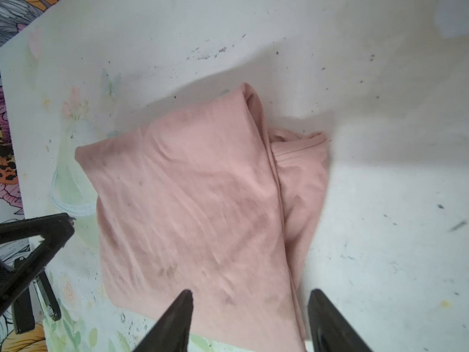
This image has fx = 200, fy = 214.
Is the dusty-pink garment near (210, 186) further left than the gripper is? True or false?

True

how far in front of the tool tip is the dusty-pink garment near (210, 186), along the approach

4.0 inches.

